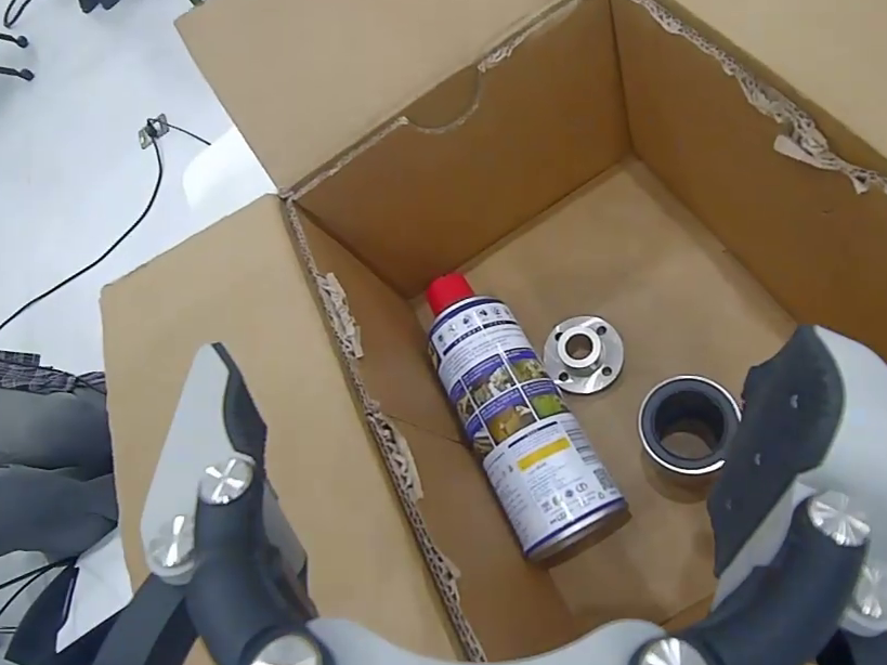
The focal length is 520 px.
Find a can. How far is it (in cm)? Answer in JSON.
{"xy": [522, 431], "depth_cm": 29.5}
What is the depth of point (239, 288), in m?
0.27
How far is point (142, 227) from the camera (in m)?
1.63
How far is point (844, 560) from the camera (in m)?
0.07
